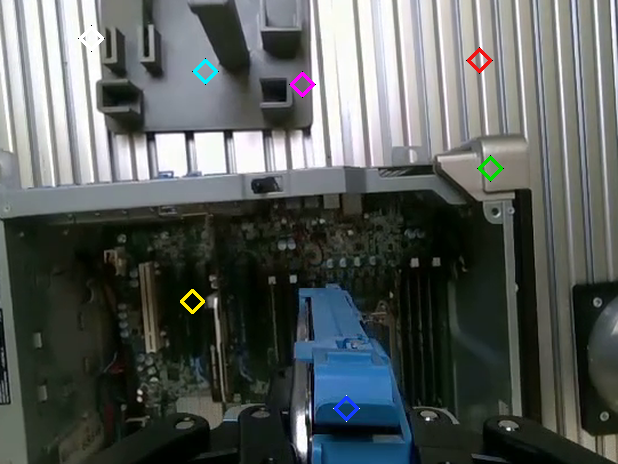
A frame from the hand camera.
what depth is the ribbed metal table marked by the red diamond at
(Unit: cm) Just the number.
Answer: 46.3
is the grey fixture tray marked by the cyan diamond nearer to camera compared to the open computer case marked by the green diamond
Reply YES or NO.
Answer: NO
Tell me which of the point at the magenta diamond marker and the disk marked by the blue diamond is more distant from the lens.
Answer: point at the magenta diamond marker
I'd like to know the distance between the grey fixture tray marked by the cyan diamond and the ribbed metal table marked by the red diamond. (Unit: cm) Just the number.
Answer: 27.4
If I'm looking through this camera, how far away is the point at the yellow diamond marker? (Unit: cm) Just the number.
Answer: 43.9
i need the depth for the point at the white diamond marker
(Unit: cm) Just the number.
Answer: 44.7
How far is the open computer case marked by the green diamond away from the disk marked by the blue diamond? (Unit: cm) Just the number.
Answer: 23.3
